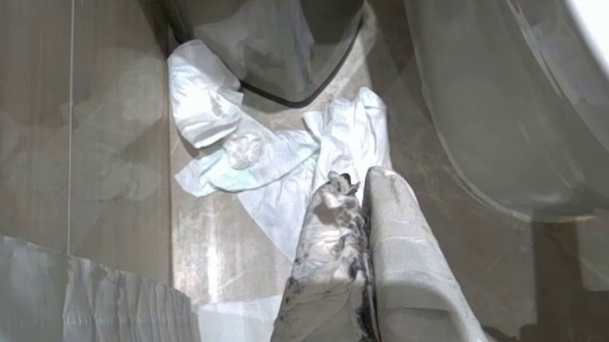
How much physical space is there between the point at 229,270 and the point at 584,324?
0.422 m

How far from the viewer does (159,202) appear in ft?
1.992

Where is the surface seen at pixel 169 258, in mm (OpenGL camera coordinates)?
(-152, -99, -618)

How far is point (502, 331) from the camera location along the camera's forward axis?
643 millimetres

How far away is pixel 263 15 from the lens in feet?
1.716

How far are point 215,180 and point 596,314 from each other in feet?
1.558

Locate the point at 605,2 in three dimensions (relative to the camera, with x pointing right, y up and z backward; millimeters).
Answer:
(123, 69, -234)

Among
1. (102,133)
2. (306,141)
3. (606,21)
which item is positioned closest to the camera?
(606,21)

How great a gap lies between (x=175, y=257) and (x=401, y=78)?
361 mm

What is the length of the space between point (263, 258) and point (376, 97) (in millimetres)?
245

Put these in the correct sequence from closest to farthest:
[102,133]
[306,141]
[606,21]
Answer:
[606,21]
[102,133]
[306,141]

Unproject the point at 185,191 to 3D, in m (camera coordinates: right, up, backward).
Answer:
(-0.137, -0.025, -0.642)

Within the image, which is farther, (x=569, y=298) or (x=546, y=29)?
(x=569, y=298)

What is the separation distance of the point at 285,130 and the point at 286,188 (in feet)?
0.256

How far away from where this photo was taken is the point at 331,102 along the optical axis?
70.5cm

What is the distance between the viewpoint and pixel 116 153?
1.697 ft

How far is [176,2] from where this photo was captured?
1.927ft

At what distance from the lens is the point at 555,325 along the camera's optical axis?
2.107 ft

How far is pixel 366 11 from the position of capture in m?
0.764

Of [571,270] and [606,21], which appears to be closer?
[606,21]

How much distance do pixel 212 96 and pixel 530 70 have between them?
0.369 meters

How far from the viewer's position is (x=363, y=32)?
0.753 m
